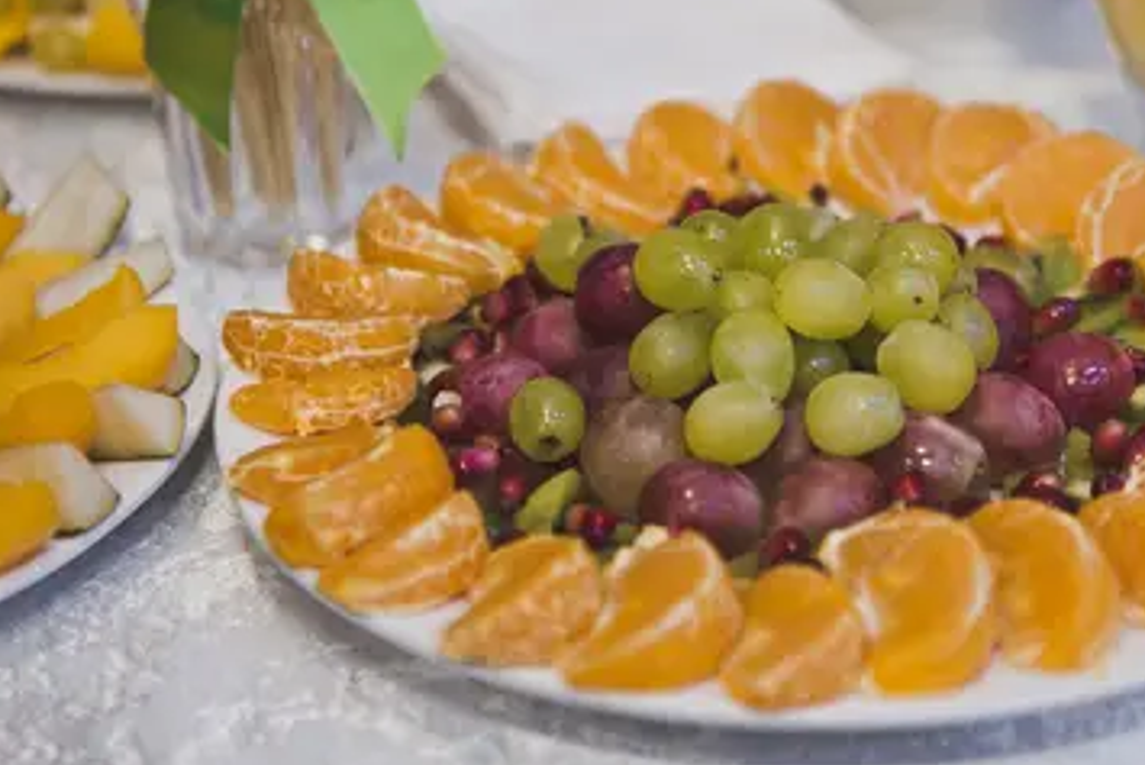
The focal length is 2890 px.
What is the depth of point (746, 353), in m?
0.742
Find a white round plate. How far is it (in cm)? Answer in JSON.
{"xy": [862, 708], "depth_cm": 68.1}
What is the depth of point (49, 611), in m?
0.750
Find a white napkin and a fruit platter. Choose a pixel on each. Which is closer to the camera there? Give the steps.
White napkin: at (633, 40), depth ≈ 102.4 cm
Fruit platter: at (827, 411), depth ≈ 73.8 cm
Depths: 73.8 < 102.4
Closer: fruit platter
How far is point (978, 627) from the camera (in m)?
0.689
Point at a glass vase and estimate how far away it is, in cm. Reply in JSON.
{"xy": [275, 53], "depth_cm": 88.0}
